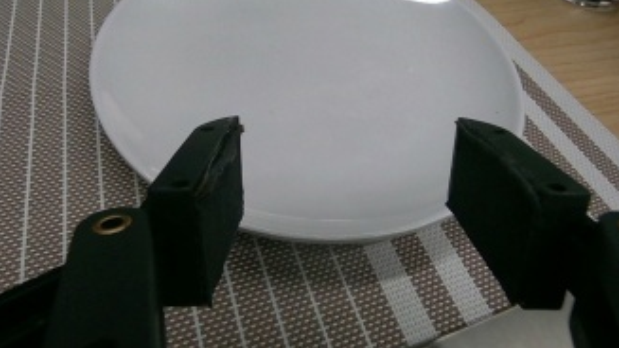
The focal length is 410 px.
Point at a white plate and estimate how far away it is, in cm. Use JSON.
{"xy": [300, 38], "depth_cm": 22.4}
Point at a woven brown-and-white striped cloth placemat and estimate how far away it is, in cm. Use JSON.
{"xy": [23, 169], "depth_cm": 16.1}
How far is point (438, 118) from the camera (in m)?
0.196
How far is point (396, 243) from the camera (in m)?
0.157
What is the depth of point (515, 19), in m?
0.271
